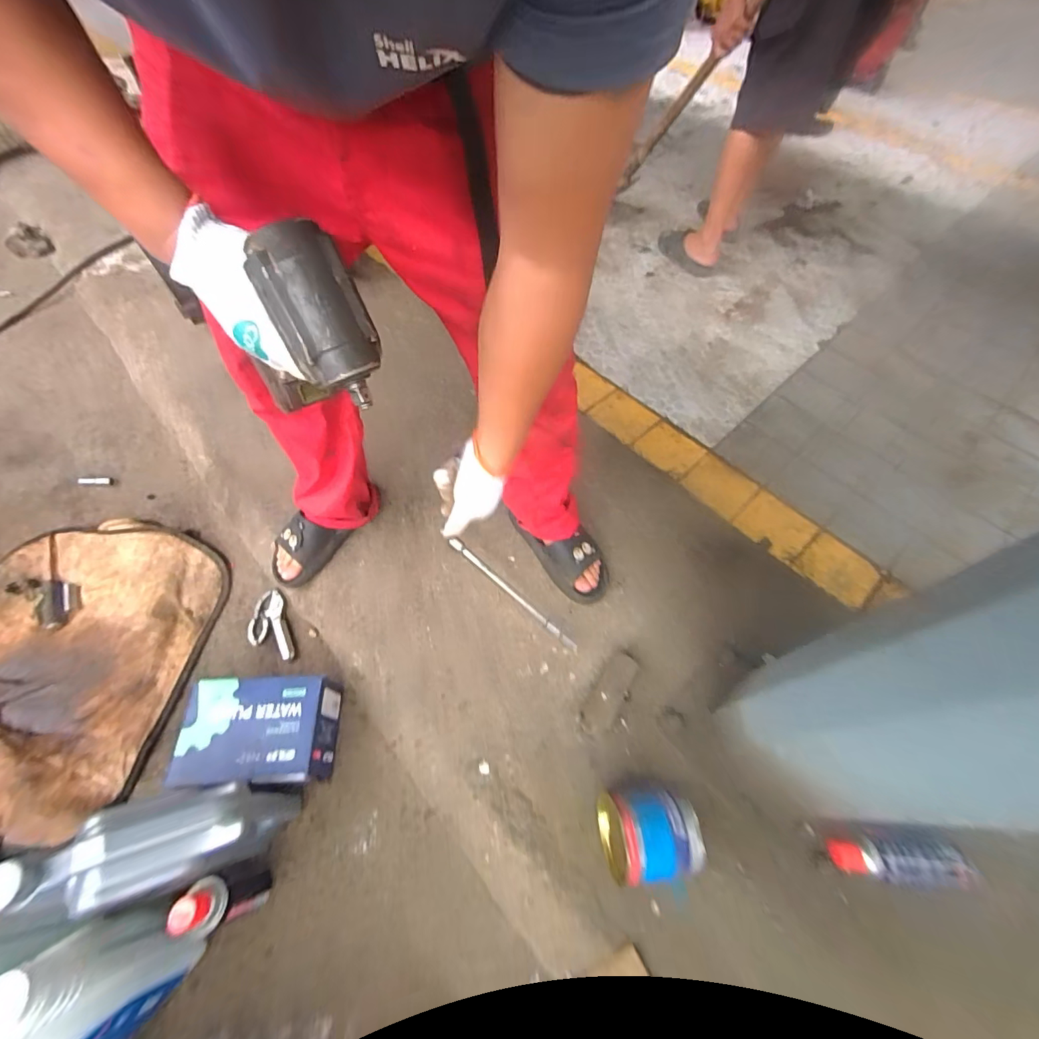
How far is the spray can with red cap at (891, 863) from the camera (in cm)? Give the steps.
Opposite edges: (828, 860), (966, 860)
Physical size ≈ 20.8 cm
Size in pixels = 966 - 828 = 138 px
Focal length ≈ 450 px
Depth = focal length × physical size / size in pixels = 450 × 20.8 / 138 = 67.8 cm
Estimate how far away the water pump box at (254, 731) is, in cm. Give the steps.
Opposite edges: (178, 733), (338, 731)
Physical size ≈ 27.6 cm
Size in pixels = √((338 - 178)² + (733 - 731)²) = 160 px
Depth = focal length × physical size / size in pixels = 450 × 27.6 / 160 = 77.6 cm
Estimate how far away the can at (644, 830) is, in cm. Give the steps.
Opposite edges: (599, 836), (702, 836)
Physical size ≈ 15.5 cm
Size in pixels = 702 - 599 = 103 px
Depth = focal length × physical size / size in pixels = 450 × 15.5 / 103 = 67.7 cm
